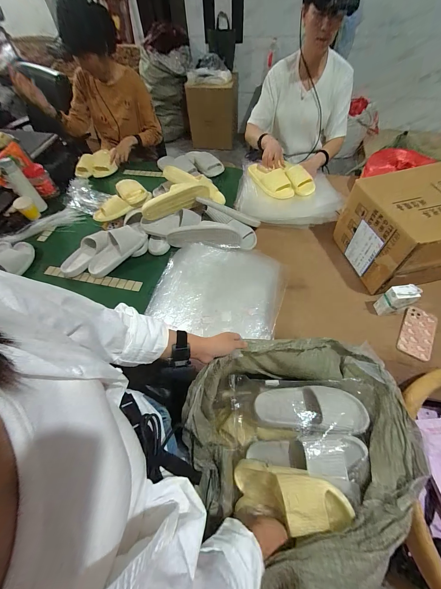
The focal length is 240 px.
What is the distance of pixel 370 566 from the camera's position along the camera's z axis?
0.382 m

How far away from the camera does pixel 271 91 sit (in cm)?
107.3

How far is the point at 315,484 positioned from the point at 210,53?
2536mm

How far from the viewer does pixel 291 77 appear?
1.021 meters

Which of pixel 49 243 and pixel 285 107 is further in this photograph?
pixel 285 107

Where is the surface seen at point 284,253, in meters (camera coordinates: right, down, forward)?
(0.241, -0.151, 0.887)

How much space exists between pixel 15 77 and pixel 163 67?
1.332 m

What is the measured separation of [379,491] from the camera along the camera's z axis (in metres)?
0.437

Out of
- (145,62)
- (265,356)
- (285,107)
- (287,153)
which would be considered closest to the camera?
(265,356)

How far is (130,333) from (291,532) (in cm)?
49.1

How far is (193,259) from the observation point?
0.826 meters

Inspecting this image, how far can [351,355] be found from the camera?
613mm

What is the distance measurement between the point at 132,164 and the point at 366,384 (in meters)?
1.306

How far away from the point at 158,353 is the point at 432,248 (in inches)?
26.95

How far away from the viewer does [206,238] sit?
82.9 centimetres

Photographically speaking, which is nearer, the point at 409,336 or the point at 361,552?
the point at 361,552

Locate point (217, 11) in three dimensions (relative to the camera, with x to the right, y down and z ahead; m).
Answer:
(-0.021, -2.123, 1.773)

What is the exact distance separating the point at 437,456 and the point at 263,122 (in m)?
1.420

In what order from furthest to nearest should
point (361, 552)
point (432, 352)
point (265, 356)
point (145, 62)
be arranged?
point (145, 62) → point (432, 352) → point (265, 356) → point (361, 552)

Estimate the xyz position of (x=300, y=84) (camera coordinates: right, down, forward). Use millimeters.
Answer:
(349, -917, 1034)

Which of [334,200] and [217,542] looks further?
[334,200]

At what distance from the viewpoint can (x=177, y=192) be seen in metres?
0.798

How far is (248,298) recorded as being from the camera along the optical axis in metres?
0.748
